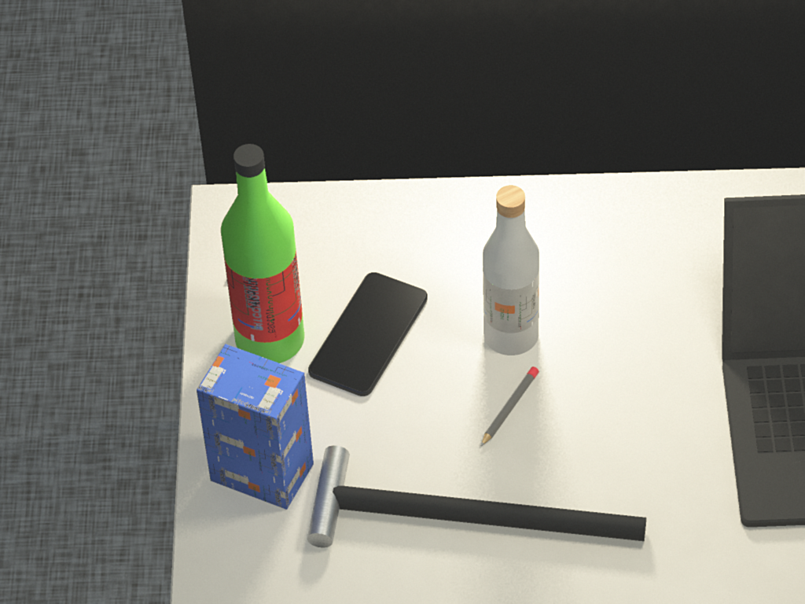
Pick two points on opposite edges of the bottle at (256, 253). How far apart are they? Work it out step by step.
True size ≈ 7.5 cm
Endpoints: (224, 257), (296, 250)
Size in the image = √((296 - 224)² + (257 - 250)²) = 72 px
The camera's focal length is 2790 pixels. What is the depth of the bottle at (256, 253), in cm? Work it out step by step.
Depth = focal length · true size / size in the image = 2790 · 7.5 / 72 = 290.6 cm
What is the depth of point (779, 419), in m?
2.931
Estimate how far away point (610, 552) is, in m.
2.852
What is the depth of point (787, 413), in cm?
293.7
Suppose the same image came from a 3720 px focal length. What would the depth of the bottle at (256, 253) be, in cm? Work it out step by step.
Depth = focal length · true size / size in the image = 3720 · 7.5 / 72 = 387.5 cm
